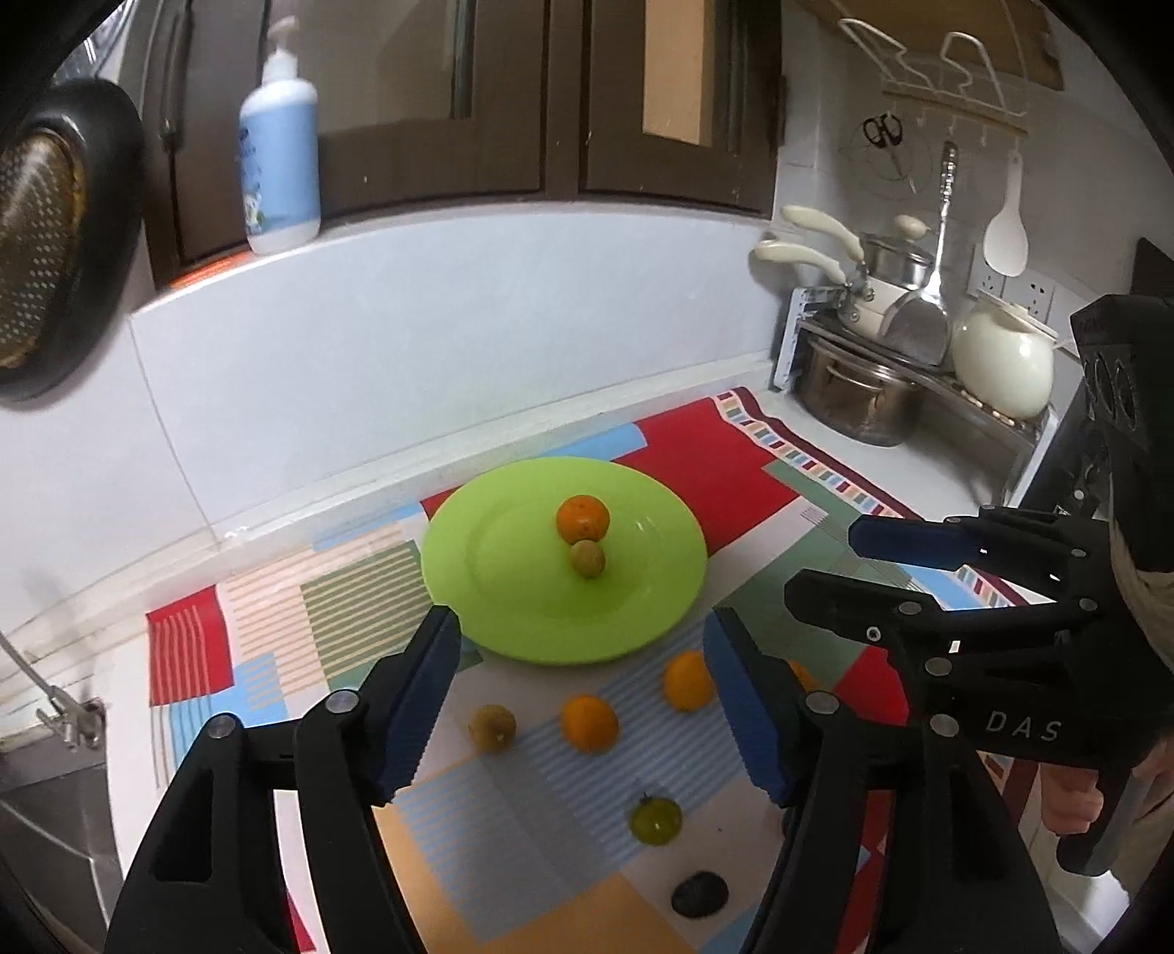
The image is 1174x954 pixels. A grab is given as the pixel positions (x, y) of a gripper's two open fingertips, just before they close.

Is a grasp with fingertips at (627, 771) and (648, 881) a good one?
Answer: Yes

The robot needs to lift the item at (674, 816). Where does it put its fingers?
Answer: [[632, 782], [646, 869]]

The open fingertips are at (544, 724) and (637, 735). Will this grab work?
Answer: Yes

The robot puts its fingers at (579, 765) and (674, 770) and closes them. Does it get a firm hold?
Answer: No

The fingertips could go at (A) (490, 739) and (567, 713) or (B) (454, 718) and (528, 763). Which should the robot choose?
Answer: B

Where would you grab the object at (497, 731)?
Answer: [[456, 746], [534, 721]]

